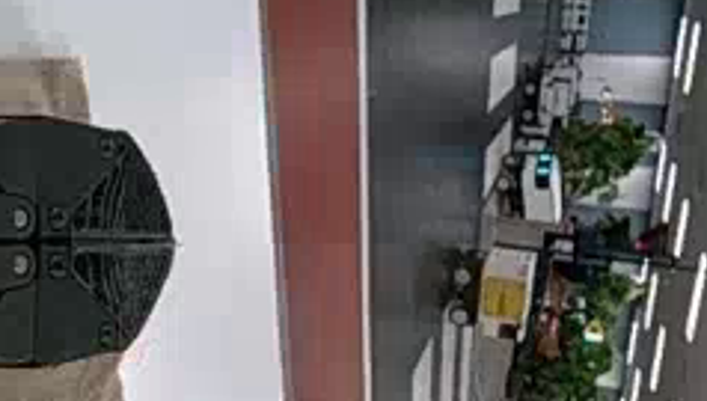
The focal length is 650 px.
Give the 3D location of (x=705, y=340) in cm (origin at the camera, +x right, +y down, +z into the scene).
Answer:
(430.8, 170.6, 753.8)

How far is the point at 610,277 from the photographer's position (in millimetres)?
13078

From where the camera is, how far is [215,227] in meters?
0.446

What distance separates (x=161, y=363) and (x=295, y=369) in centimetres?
239.4

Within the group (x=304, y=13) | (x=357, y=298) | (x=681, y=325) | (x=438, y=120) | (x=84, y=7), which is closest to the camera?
(x=84, y=7)

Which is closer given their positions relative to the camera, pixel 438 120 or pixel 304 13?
pixel 304 13

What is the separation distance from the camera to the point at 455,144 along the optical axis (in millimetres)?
5267

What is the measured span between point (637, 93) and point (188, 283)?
49.066 feet

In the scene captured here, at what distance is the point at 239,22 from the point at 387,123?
123.85 inches

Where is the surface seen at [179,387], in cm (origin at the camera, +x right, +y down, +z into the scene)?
(-11.4, 12.4, 42.4)

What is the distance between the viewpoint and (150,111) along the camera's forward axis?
1.226 feet

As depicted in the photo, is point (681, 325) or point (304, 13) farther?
point (681, 325)

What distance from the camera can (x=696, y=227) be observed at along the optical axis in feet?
29.986

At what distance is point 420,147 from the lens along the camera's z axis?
13.879 ft

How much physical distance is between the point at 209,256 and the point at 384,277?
3.401 metres

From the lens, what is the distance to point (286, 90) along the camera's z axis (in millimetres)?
2383

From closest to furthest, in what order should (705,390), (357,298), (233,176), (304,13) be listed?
(233,176)
(304,13)
(357,298)
(705,390)

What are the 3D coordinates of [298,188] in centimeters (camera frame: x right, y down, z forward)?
(-21.4, -4.4, 257.5)

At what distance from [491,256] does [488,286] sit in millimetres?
303

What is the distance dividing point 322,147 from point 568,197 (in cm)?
663.3

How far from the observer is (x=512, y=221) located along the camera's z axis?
265.67 inches

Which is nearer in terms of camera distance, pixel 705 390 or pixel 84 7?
pixel 84 7

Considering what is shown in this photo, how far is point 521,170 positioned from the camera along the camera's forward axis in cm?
773.4
